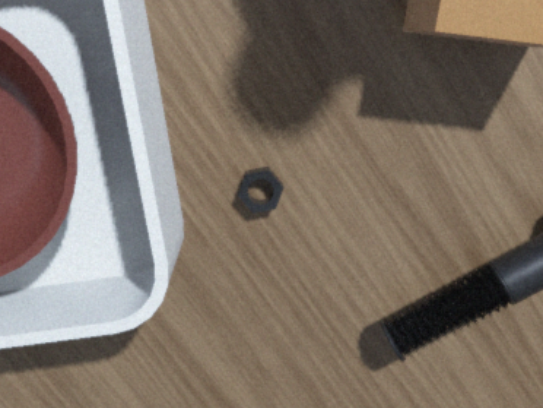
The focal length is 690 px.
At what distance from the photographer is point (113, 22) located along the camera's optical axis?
170mm

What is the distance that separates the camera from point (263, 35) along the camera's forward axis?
21.4 centimetres

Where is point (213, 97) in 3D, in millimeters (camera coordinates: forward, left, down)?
(218, 18, -33)

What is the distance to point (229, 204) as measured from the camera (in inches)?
8.90

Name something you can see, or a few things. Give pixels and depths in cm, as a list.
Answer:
- nut (262,204): 22.0 cm
- bolt (529,268): 21.3 cm
- tray (63,21): 20.8 cm

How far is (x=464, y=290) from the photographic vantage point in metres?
0.22

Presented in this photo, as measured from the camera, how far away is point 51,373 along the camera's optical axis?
0.24m

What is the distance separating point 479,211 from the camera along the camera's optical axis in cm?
22.9

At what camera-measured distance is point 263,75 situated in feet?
0.71

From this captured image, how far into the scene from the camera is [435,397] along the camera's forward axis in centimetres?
24.4
